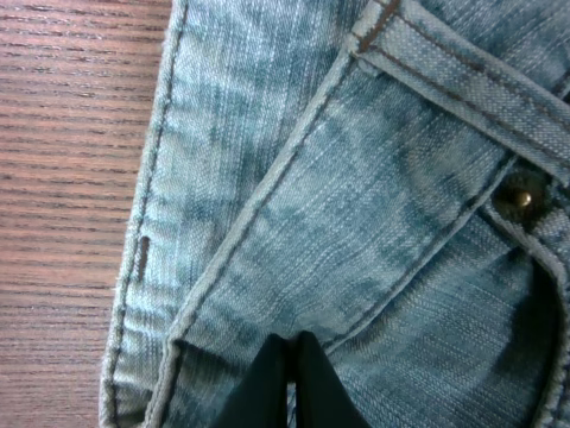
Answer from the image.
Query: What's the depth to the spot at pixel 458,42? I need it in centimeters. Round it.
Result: 7 cm.
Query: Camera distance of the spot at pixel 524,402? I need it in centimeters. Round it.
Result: Close to 10 cm.
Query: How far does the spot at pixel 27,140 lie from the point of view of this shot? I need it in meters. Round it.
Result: About 0.08 m from the camera.
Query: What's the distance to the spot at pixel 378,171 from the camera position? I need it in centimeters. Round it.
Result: Its depth is about 8 cm.
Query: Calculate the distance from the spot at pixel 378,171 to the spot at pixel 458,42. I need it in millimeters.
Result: 28 mm or so.
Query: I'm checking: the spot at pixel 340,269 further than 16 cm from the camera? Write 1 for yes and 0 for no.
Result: 0
